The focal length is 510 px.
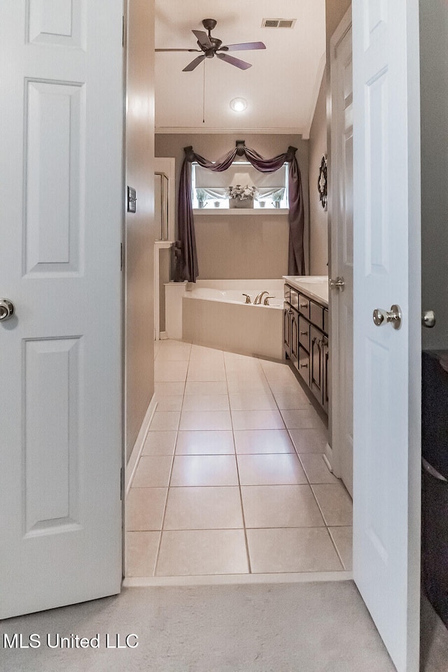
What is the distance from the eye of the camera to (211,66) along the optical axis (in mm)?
5750

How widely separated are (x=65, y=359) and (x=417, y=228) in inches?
41.2

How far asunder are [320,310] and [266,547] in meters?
1.73

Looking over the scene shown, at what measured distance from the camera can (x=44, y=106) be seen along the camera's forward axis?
4.80 ft

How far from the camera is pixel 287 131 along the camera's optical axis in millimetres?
6910

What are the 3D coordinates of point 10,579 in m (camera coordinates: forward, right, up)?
(1.50, -0.63, -0.72)

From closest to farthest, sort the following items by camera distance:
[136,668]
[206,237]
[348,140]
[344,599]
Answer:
[136,668], [344,599], [348,140], [206,237]

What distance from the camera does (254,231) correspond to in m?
7.07

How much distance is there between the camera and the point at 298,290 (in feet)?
13.9

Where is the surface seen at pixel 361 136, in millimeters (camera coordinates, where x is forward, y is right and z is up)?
(1542, 418, 608)

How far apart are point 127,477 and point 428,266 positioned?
1.62 meters

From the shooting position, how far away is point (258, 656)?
1361 mm

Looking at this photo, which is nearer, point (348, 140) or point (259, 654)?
point (259, 654)

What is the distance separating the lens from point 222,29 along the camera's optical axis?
16.9ft

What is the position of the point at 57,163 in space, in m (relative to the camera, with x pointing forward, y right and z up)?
(1.49, -0.49, 0.51)

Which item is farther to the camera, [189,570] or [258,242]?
[258,242]

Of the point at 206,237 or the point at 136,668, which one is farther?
the point at 206,237

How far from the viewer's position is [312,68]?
5793mm

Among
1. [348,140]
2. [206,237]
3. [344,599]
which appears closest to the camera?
[344,599]

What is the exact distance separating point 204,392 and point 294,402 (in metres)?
0.76

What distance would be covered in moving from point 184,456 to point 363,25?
85.1 inches

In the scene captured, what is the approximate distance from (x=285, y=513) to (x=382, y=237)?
51.3 inches

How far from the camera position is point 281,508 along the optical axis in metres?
2.22
